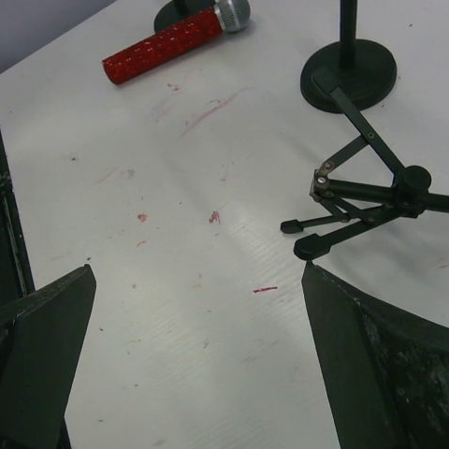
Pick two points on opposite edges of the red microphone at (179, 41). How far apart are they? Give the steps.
Real span ~ 4.0 cm
Opposite edges: (172, 26), (184, 52)
Span in pixels = sqrt((184 - 172)**2 + (52 - 26)**2) = 29 px
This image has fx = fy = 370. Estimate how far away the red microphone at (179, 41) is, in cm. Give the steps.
Distance from the camera = focal length * real span / span in pixels = 370 * 4.0 / 29 = 51.0 cm
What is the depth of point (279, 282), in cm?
36.2
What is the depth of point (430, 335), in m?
0.077
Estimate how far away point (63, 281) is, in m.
0.125
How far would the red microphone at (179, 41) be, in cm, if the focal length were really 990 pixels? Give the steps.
Distance from the camera = focal length * real span / span in pixels = 990 * 4.0 / 29 = 136.6 cm
